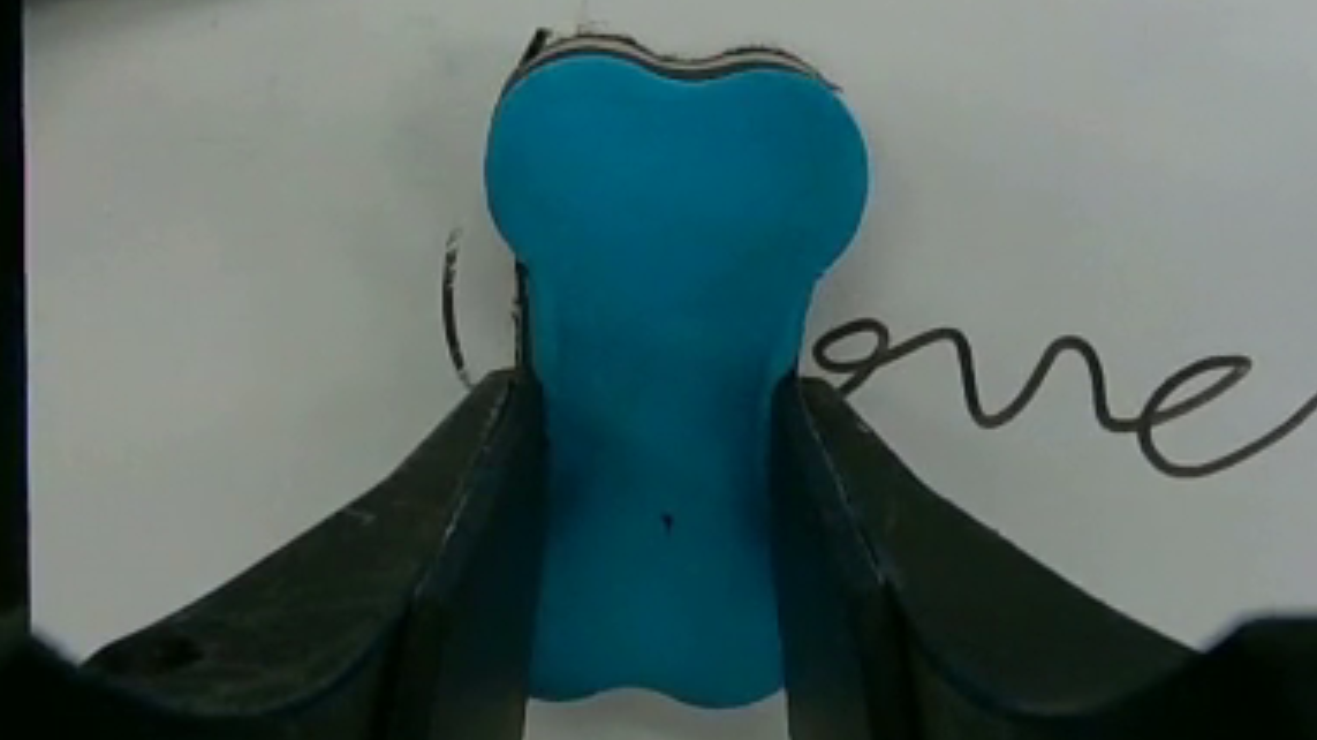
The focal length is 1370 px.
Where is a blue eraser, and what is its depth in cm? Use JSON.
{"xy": [679, 202], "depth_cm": 13.8}
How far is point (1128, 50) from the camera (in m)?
0.152
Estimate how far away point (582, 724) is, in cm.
18.0
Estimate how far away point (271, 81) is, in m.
0.150
